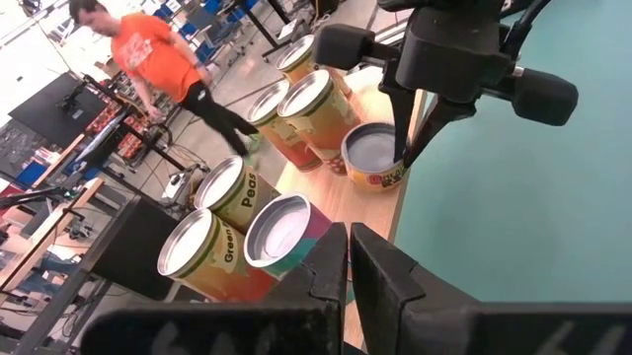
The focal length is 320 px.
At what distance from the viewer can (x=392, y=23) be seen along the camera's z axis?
2.912m

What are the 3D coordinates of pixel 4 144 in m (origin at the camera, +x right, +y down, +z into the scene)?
(-2.721, -0.313, 2.743)

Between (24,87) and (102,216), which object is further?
(24,87)

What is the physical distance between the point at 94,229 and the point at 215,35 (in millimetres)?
3647

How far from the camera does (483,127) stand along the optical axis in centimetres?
47.8

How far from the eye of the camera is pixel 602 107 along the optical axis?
384 mm

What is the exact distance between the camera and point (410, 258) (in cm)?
7.7

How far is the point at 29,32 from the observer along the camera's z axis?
150.68 inches

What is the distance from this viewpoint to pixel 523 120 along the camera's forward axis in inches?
17.38

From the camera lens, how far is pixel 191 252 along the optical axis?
264 millimetres

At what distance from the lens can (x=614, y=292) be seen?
0.278m

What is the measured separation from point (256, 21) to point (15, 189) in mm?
3399

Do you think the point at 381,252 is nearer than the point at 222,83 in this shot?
Yes

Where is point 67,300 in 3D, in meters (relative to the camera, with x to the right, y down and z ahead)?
(-1.811, 0.864, 2.280)

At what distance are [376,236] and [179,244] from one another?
0.822 feet

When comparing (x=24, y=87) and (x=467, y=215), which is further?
(x=24, y=87)

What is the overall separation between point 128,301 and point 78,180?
1.173 m

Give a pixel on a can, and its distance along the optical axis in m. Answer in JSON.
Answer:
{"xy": [375, 158], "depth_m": 0.305}
